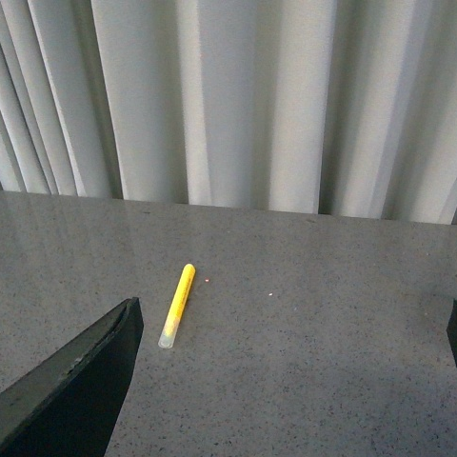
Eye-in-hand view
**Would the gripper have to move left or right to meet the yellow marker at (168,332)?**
left

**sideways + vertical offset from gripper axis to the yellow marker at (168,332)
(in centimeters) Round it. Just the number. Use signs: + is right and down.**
-10, 23

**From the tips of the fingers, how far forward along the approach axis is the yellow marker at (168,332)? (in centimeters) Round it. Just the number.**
23

